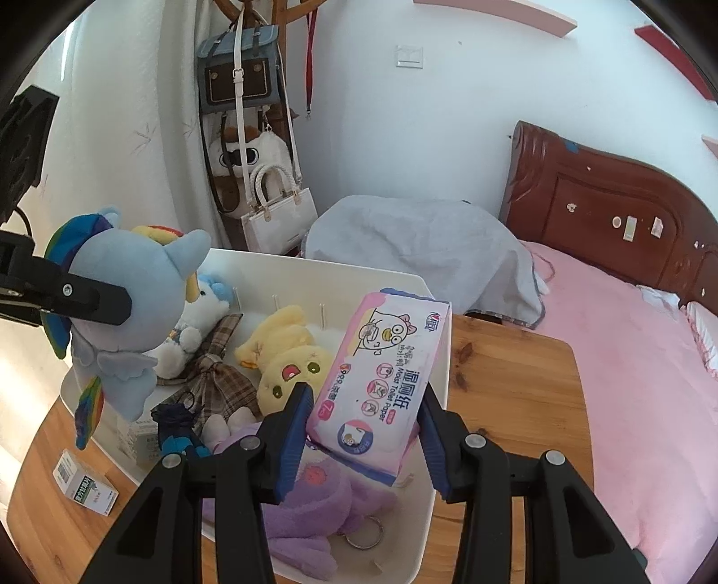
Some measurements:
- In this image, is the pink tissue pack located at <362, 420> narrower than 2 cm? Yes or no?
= no
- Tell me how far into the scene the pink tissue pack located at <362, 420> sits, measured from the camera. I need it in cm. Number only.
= 9.4
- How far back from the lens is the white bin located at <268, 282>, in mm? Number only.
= 272
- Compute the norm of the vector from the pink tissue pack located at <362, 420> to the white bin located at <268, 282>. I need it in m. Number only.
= 0.212
